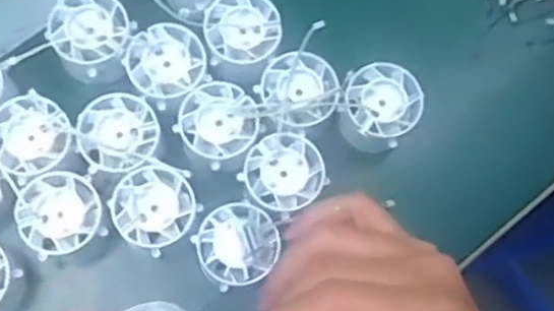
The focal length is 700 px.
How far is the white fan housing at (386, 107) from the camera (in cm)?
45.8
